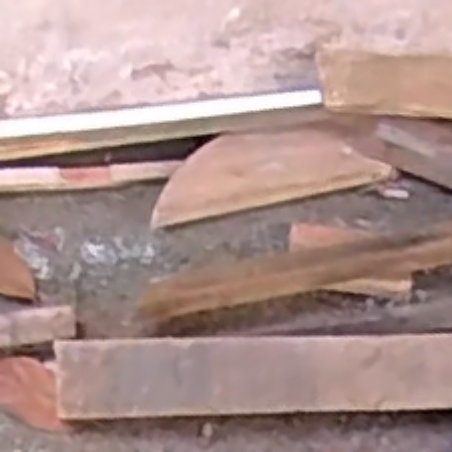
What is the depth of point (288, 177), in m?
1.028
